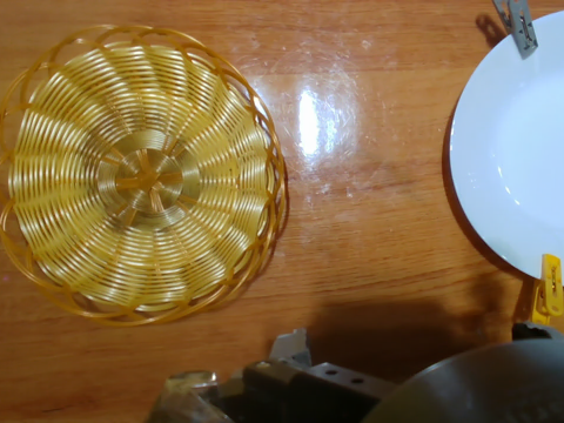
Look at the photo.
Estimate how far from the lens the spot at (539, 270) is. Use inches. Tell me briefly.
In camera coordinates, the spot at (539, 270) has a depth of 15.0 in.

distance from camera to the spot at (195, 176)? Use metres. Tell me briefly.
The camera is separated from the spot at (195, 176) by 0.420 m.

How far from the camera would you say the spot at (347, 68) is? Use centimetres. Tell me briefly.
The distance between the lens and the spot at (347, 68) is 42.1 cm.

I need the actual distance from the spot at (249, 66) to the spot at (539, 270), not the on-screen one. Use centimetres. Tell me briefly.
Between the spot at (249, 66) and the spot at (539, 270), the distance is 27.2 cm.

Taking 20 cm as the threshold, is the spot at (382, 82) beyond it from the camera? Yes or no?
yes

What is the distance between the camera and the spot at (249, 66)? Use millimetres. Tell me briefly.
The depth of the spot at (249, 66) is 427 mm.

